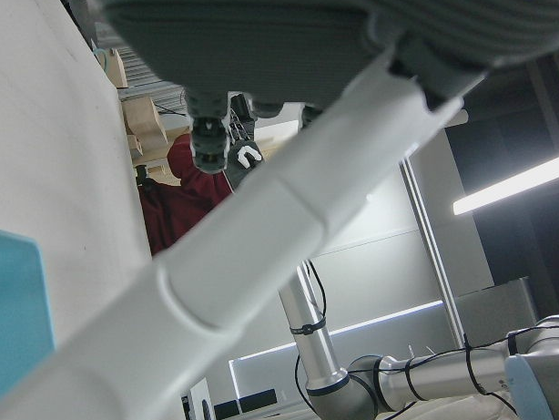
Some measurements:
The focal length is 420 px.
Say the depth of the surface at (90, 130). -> 997 mm.
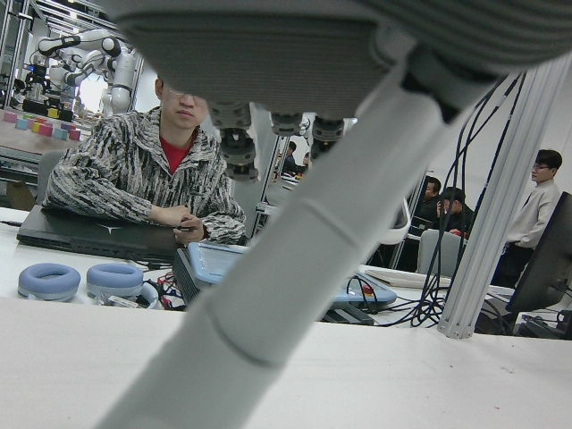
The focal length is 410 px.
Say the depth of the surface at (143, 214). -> 986 mm.
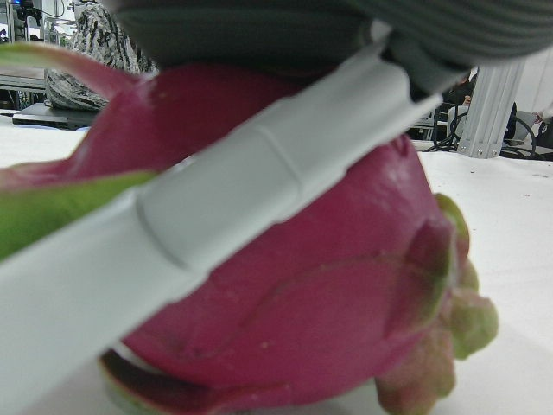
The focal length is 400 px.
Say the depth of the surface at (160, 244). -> 62 mm.
